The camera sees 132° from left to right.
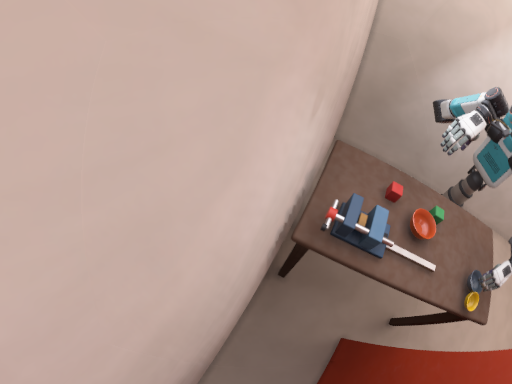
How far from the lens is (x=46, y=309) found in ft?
0.12

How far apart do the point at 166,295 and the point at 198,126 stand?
0.10m

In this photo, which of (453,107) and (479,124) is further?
(453,107)

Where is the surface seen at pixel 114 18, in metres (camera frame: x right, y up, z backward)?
(-0.029, 0.035, -0.029)

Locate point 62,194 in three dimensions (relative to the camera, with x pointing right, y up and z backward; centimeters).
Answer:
(-4.4, -0.1, -3.7)

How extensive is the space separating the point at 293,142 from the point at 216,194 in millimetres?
162

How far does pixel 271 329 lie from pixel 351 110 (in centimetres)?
175.9

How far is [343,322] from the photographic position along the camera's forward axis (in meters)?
1.20

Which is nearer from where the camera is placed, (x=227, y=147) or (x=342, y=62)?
(x=227, y=147)

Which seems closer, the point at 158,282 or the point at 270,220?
the point at 158,282

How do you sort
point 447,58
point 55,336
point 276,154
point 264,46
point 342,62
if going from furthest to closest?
point 447,58, point 342,62, point 276,154, point 264,46, point 55,336

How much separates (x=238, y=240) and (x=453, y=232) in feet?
3.19

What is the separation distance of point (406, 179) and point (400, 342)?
1.21 metres

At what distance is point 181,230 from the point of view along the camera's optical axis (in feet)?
0.33

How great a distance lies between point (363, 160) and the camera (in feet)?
2.77

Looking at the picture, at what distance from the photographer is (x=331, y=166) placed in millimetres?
822

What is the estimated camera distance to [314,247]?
26.09 inches

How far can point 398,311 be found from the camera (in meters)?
1.20

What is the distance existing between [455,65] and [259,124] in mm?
1710

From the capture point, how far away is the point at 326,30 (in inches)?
6.64

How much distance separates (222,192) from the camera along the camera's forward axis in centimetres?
12.7

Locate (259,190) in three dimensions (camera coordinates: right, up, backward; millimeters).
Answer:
(3, 1, -207)

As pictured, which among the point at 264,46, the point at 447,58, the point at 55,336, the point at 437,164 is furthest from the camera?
the point at 437,164
